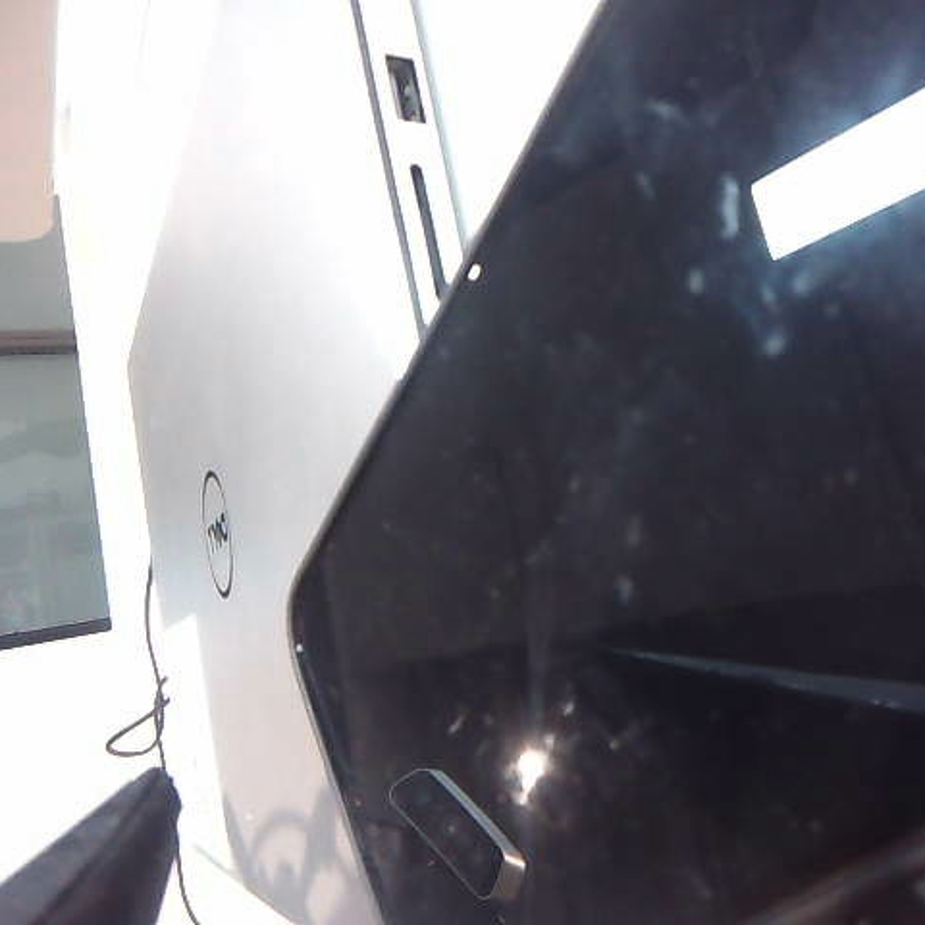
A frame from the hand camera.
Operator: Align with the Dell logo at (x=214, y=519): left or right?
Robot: Left.
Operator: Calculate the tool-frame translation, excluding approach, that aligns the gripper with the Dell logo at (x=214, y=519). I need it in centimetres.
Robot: Left 10.5 centimeters, down 8.0 centimeters.
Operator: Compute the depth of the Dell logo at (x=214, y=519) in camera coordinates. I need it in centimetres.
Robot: 27.9 centimeters.
